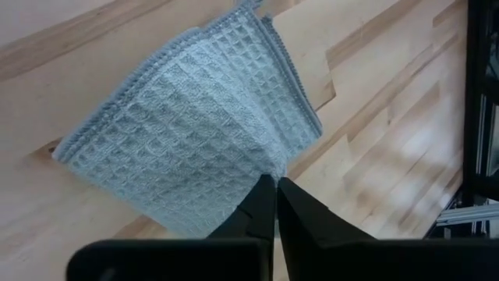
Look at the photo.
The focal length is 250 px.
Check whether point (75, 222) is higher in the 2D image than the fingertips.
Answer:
No.
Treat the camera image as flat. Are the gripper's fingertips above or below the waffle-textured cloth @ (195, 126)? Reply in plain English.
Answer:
The gripper's fingertips appear below the waffle-textured cloth @ (195, 126) in the camera image.
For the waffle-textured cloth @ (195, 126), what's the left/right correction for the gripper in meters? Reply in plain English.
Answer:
Something like 0.035 m left.
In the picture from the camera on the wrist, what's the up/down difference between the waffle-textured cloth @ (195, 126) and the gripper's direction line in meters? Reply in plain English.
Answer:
Approximately 0.024 m up.
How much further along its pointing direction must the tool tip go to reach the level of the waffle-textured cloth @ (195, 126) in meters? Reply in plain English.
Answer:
Still 0.012 m.
